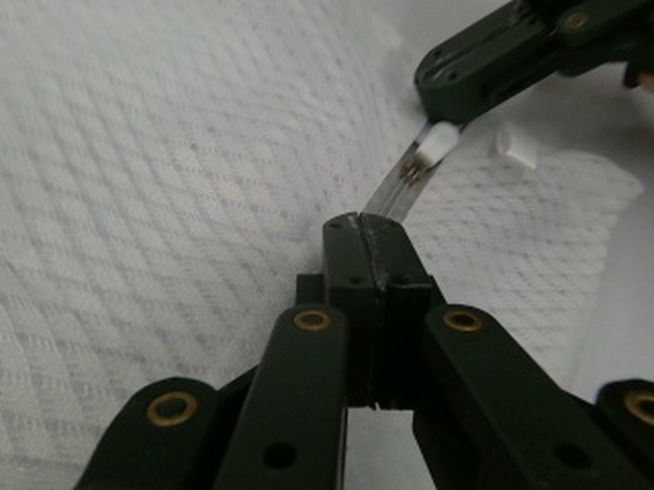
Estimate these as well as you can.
- estimated depth of the small white cap at x=514, y=145 (metres): 0.170
- range the small white cap at x=514, y=145 to the cloth at x=86, y=184 (metres): 0.146
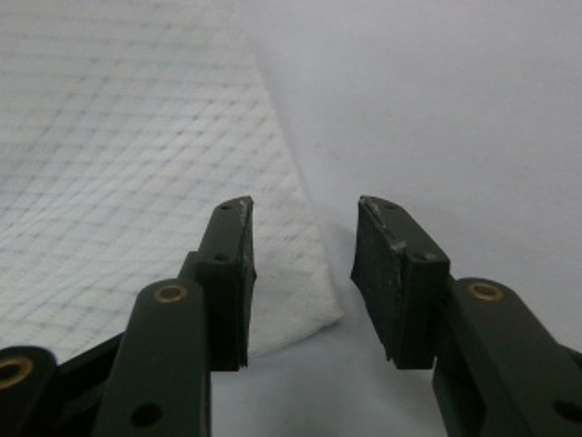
- estimated depth of the surface at x=144, y=317 (metres): 0.062
- range the surface at x=455, y=345 to the surface at x=2, y=339 (metres): 0.123
